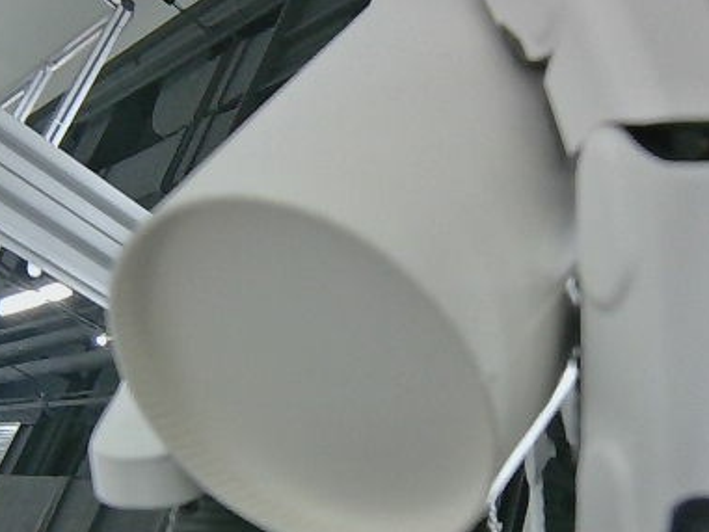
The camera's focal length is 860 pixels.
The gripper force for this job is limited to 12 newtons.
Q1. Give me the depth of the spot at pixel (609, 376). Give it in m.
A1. 0.097 meters

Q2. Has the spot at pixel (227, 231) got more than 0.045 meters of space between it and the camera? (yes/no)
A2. yes

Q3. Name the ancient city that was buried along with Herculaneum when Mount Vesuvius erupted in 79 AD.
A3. The city was Pompeii.

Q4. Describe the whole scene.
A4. A large off-white cylindrical object fills the middle of the view, with pale molded parts and a thin white cord along the right side. A silver metal beam comes in from the left. Behind them is a dark ceiling structure with some bright lights.

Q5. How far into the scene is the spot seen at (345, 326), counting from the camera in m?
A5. 0.098 meters

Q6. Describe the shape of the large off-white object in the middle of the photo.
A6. It is a cylinder with a round, flat-looking end facing the camera.

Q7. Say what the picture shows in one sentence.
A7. The picture shows a close-up of a big off-white cylinder beside pale molded parts, with a metal beam and an indoor ceiling behind it.

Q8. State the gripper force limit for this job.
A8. The gripper force limit is 12 newtons.

